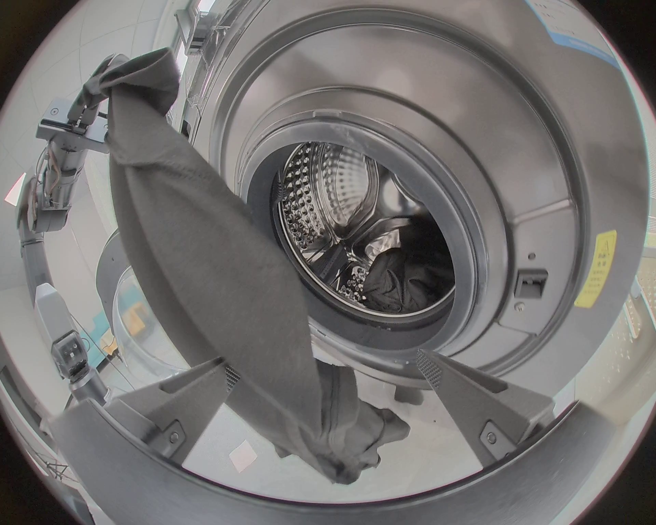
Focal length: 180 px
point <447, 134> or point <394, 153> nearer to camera point <447, 134>
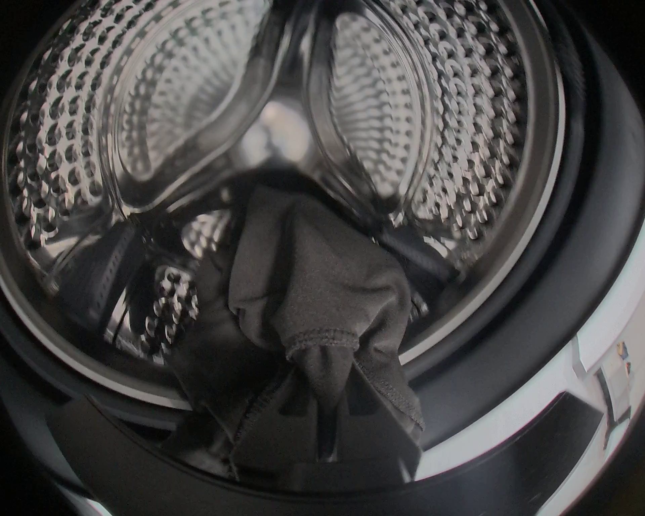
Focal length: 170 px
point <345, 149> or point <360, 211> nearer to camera point <345, 149>
